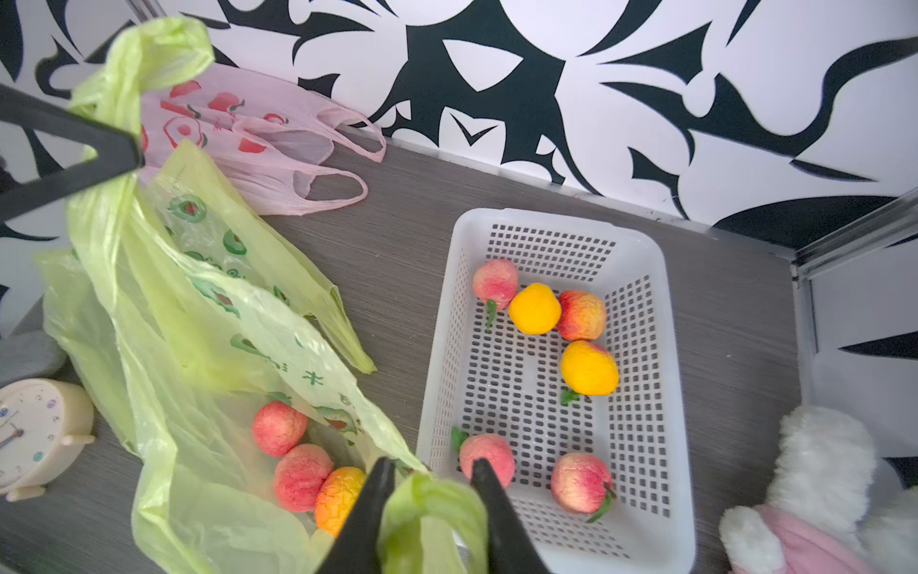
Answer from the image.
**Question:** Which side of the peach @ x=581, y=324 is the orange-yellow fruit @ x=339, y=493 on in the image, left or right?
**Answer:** left

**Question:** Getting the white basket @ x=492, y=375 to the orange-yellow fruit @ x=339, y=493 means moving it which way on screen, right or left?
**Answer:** left

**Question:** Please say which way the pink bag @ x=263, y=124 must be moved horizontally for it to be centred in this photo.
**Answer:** right

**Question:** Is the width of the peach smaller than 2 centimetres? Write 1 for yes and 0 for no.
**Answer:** 0

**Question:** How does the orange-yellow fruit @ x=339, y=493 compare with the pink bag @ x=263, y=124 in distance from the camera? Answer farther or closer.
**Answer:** closer

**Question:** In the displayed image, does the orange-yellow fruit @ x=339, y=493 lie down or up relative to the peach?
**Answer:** down

